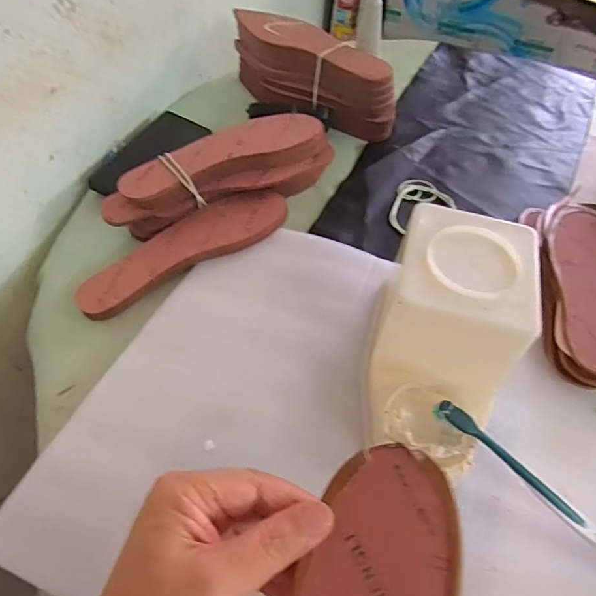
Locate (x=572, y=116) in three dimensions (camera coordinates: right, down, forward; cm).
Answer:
(41.0, -27.1, 69.4)

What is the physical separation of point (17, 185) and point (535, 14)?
96.0 centimetres

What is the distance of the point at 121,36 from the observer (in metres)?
0.553

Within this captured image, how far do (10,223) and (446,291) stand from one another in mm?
449

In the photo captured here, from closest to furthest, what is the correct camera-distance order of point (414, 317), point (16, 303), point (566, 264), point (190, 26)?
point (414, 317), point (566, 264), point (16, 303), point (190, 26)

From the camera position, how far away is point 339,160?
23.40 inches

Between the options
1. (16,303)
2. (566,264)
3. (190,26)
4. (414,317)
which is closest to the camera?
(414,317)

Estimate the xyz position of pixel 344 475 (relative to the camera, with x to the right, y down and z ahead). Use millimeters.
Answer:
(23, 88, 228)

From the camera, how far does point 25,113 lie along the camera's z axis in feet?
1.531

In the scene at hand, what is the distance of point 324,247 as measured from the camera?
0.498m

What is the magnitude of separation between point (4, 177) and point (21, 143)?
0.038 metres

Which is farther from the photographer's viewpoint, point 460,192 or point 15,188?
point 460,192

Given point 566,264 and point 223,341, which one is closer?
point 223,341

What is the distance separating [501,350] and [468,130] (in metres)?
0.459

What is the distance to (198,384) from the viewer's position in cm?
38.8

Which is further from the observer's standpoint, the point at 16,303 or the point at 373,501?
the point at 16,303

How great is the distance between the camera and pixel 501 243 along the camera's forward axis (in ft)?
1.156

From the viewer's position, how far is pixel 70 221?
0.537 meters

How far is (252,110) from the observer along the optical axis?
23.54 inches

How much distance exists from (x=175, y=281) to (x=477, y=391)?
0.976 ft

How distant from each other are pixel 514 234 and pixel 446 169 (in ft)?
0.909

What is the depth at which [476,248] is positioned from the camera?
0.347 meters

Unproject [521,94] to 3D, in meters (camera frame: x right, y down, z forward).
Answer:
(0.349, -0.317, 0.727)
